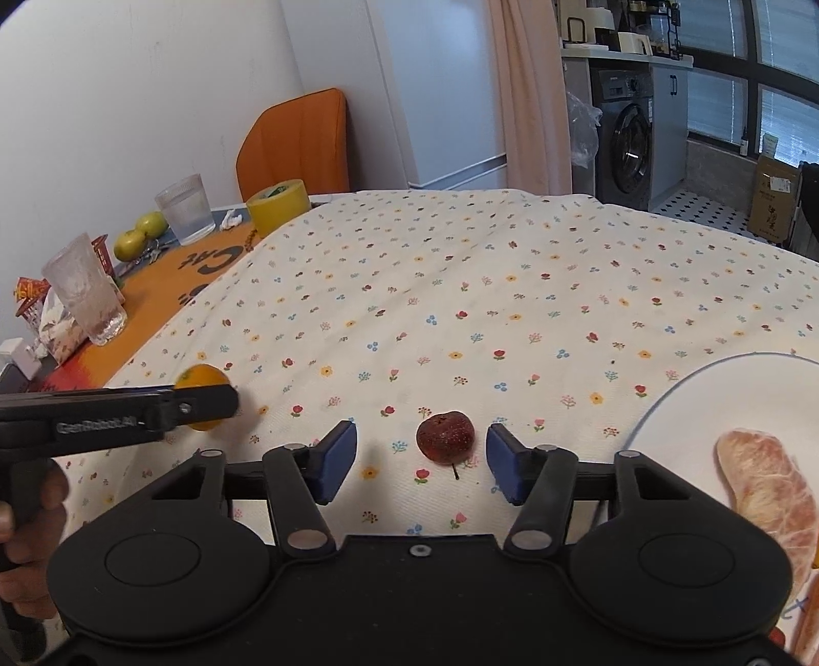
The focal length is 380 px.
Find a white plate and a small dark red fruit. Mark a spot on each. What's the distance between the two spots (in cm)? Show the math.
White plate: at (712, 410), depth ≈ 13.0 cm
Small dark red fruit: at (445, 438), depth ≈ 16.8 cm
Difference across the image ≈ 11.8 cm
Depth difference = 16.8 − 13.0 = 3.8 cm
Total distance = √(difference across the image² + depth difference²) = √(11.8² + 3.8²) = 12.4 cm
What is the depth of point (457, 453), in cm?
16.7
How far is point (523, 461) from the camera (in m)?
0.10
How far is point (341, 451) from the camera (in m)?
0.12
